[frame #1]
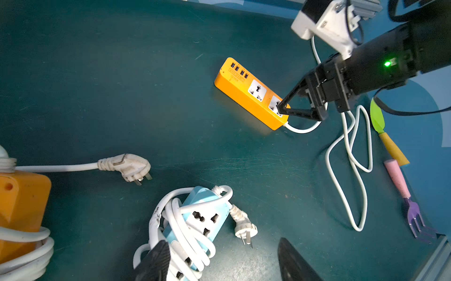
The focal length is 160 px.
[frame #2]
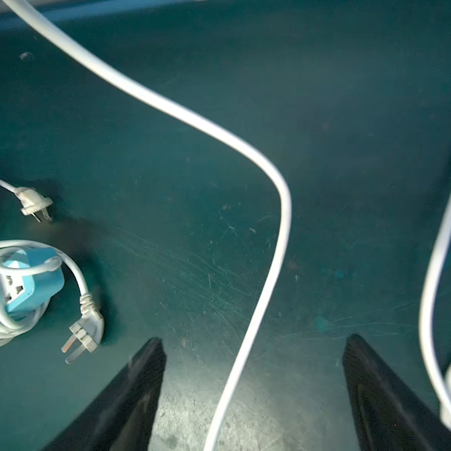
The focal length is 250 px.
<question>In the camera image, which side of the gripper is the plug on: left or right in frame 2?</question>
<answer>Left.</answer>
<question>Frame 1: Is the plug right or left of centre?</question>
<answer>Left.</answer>
